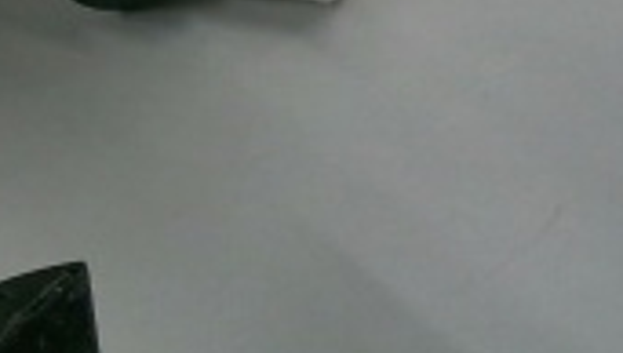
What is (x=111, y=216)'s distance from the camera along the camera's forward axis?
14.9cm

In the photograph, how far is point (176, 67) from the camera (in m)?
0.16

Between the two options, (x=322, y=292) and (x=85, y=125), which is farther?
(x=85, y=125)

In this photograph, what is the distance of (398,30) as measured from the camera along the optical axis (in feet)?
0.51

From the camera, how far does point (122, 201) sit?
0.493 feet

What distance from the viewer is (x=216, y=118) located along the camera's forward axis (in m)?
0.15

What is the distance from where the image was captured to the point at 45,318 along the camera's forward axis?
0.08 m

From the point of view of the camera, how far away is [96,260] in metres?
0.14

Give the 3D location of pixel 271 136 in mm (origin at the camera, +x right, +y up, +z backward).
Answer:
(-7, 7, -150)

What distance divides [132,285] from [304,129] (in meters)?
0.04

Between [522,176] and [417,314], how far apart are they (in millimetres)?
30

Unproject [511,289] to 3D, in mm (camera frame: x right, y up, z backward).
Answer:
(32, -18, -122)

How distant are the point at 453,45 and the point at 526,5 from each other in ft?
0.05

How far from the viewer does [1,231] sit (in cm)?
15.4

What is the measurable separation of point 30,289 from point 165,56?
0.09m

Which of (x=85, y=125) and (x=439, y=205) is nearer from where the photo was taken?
(x=439, y=205)

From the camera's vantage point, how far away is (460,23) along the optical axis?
0.15 meters

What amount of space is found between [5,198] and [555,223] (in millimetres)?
102

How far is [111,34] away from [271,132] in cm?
4.7

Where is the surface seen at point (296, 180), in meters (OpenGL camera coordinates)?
(-0.002, -0.001, -0.143)
